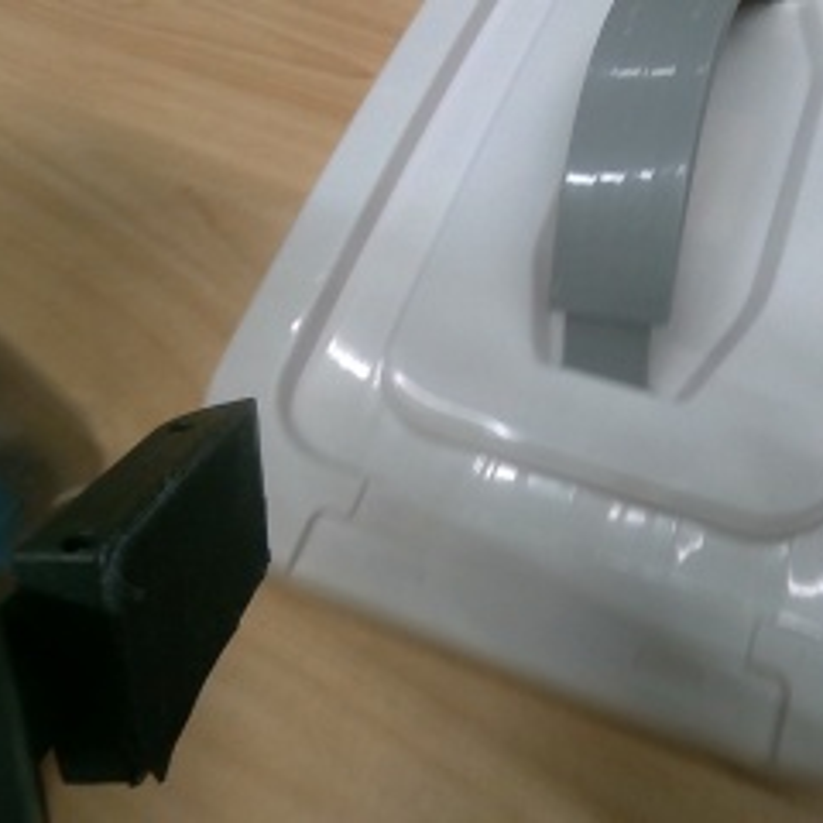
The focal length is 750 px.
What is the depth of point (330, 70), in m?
0.22
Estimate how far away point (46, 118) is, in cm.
22.7
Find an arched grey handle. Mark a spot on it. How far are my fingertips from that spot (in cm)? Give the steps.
Where the fingertips would meet: at (534, 454), depth ≈ 11.2 cm
Arched grey handle: at (656, 53), depth ≈ 14.1 cm
Forward = object depth - fingertip depth = 14.1 - 11.2 = 2.9 cm
Right of the fingertips ≈ 2.6 cm
Down from the fingertips ≈ -7.4 cm
Distance = √(forward² + right² + down²) = √(2.9² + 2.6² + (-7.4)²) = 8.4 cm
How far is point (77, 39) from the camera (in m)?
0.24
